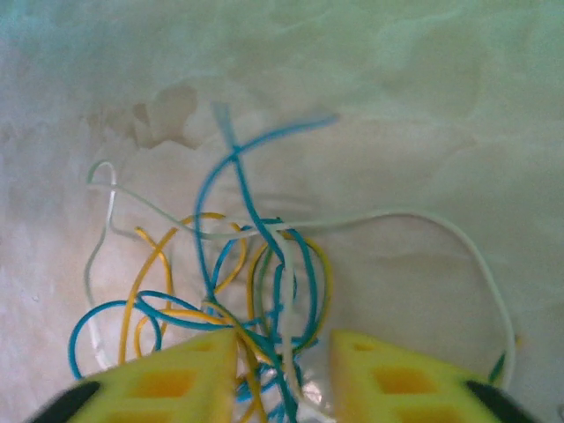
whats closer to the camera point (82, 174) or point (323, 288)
point (323, 288)
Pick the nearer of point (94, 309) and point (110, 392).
Should be point (110, 392).
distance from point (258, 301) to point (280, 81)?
Approximately 0.07 meters.
